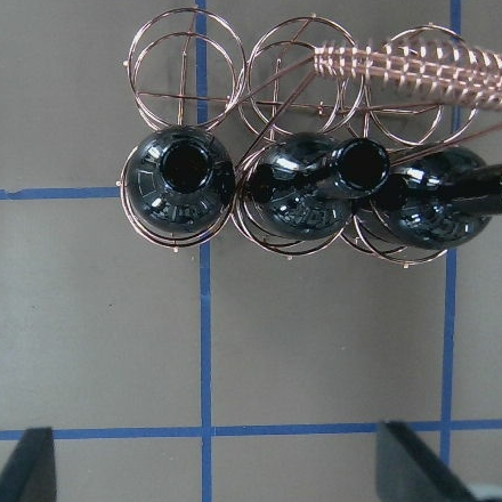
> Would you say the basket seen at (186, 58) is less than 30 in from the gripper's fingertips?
yes
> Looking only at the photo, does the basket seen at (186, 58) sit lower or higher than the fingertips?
higher
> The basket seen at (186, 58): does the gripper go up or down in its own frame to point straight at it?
up
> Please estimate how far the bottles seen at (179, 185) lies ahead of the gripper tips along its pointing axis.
0.096 m
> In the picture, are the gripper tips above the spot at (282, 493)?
yes
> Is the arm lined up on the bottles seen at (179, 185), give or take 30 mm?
no
